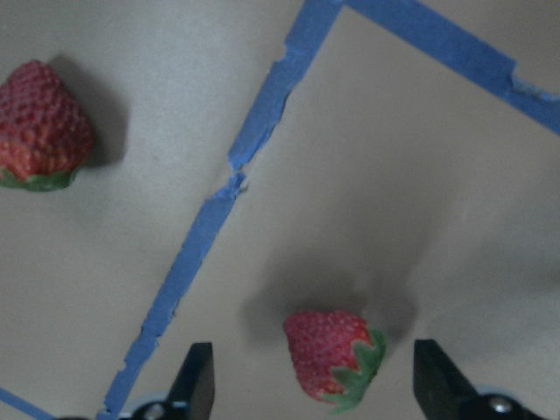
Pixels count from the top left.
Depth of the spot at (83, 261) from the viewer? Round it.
about 0.16 metres
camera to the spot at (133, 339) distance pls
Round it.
about 0.17 metres
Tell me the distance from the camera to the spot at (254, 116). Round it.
about 0.13 metres
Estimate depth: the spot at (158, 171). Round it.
about 0.14 metres
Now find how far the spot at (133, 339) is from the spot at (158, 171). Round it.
about 0.08 metres
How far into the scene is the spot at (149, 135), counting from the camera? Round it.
about 0.14 metres
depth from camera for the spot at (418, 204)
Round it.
about 0.13 metres
